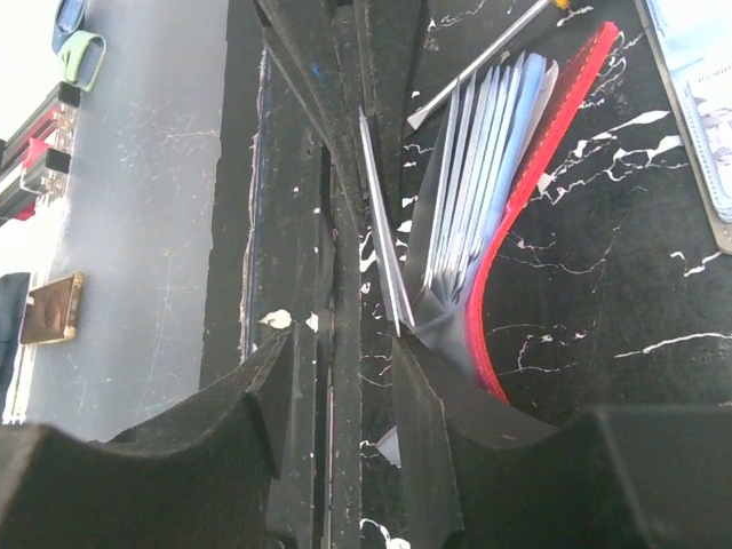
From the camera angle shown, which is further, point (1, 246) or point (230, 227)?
point (1, 246)

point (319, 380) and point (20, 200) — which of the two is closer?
point (319, 380)

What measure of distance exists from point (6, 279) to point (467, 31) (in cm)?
106.1

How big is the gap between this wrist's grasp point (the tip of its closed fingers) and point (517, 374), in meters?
0.108

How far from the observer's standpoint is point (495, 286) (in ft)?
0.766

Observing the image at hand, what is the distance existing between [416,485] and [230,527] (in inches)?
1.84

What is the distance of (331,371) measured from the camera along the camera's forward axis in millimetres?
292

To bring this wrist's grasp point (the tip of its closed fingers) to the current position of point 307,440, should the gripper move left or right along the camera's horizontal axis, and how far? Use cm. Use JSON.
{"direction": "left", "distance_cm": 2.2}

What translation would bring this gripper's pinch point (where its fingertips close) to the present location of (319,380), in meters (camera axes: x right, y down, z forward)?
(-0.014, 0.044, 0.147)

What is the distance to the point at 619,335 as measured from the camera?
195mm

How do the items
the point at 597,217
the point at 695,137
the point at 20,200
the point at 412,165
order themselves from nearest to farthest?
the point at 695,137, the point at 597,217, the point at 412,165, the point at 20,200

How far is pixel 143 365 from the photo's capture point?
0.427 metres

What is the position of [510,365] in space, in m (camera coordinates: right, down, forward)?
(0.064, 0.040, 0.220)

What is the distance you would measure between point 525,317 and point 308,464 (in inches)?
6.08

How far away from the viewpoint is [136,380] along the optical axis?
430 mm

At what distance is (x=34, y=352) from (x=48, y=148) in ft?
0.956

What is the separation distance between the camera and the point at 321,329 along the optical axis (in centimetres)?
30.4

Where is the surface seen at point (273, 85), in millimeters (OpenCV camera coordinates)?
(-73, -150, 390)

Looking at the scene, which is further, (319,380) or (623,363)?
(319,380)

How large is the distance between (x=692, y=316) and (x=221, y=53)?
1.414 ft

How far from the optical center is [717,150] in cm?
17.6

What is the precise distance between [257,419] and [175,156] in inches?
17.20

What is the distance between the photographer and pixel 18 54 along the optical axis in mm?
1899

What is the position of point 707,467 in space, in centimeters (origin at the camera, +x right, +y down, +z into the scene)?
(2.2, 1.2, 3.2)

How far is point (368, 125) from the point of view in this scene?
0.422ft

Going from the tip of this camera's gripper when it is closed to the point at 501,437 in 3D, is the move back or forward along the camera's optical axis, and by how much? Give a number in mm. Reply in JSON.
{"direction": "back", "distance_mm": 79}

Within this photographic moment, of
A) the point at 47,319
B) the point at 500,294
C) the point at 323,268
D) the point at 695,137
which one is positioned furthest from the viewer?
the point at 47,319
